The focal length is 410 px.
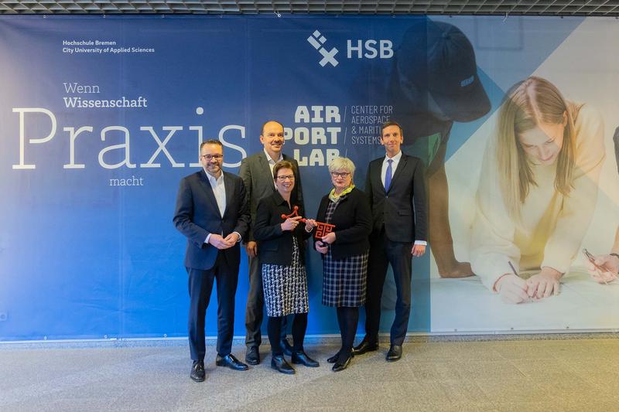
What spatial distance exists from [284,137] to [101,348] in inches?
101

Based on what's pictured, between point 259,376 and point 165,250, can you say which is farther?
point 165,250

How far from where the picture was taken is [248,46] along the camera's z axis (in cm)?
380

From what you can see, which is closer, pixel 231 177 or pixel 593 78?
pixel 231 177

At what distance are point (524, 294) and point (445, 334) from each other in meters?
0.84

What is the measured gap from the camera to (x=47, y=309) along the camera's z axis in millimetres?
3744

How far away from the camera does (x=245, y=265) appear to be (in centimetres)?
379

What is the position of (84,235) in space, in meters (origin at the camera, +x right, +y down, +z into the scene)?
(-2.08, 0.27, 3.76)

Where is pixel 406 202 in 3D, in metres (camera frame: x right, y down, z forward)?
(0.79, -0.03, 3.32)

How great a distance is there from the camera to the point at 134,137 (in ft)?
12.4

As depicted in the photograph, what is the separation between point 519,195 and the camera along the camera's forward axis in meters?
3.82

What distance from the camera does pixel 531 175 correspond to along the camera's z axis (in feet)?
12.6

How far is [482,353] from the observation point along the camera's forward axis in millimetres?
3477

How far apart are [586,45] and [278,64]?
9.69 feet

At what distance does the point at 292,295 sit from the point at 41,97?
2.98 metres

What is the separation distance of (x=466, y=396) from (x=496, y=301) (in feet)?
4.54

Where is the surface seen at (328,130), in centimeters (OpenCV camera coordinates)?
(18, -71, 381)

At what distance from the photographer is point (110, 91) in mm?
3773

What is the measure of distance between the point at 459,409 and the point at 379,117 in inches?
97.2

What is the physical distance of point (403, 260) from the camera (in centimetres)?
333
